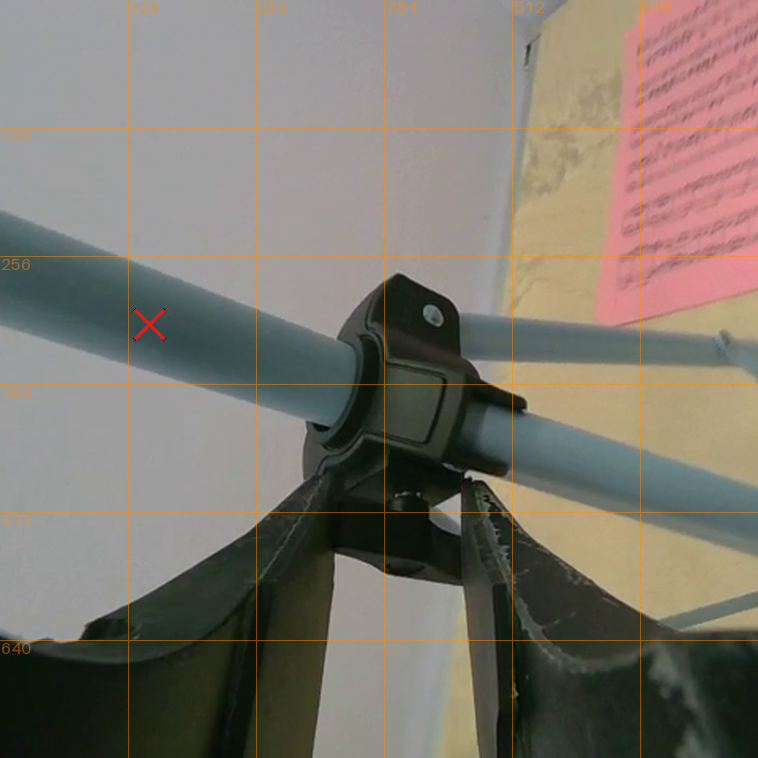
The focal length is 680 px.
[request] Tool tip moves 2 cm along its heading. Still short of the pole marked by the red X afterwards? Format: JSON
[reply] {"estimate": false}
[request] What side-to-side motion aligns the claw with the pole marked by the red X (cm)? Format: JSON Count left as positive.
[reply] {"left_cm": 4.4}
